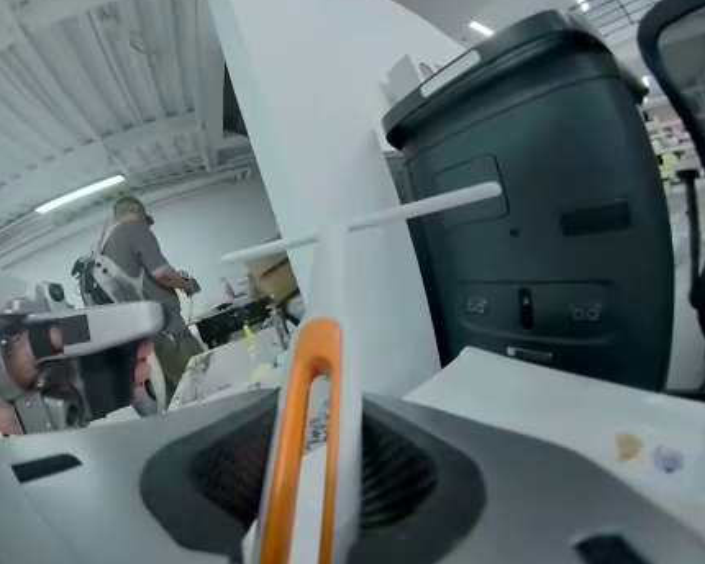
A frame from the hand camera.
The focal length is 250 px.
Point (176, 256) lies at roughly 299.6 cm from the camera.
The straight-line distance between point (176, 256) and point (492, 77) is 383.6 cm.
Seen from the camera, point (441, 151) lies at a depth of 47.8 cm.
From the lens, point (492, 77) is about 32.3 cm away.
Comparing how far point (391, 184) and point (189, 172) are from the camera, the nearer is point (391, 184).
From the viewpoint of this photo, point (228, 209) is 334.2 cm away.
